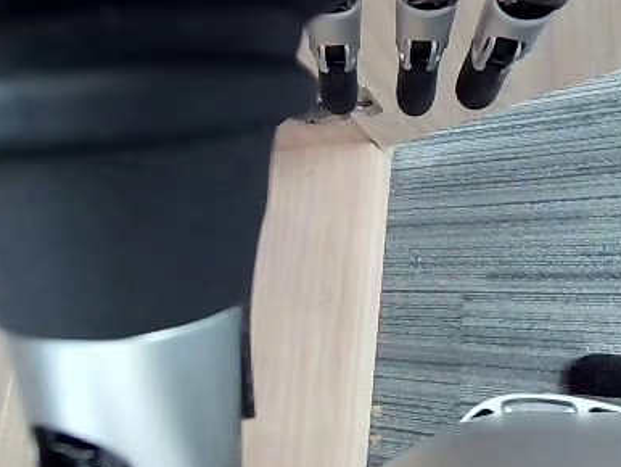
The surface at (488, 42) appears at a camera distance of 5 inches.
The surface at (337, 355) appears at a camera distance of 25 inches.
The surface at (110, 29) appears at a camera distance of 2 inches.
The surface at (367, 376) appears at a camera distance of 25 inches.
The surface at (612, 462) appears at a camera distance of 5 inches.
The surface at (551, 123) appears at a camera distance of 24 inches.
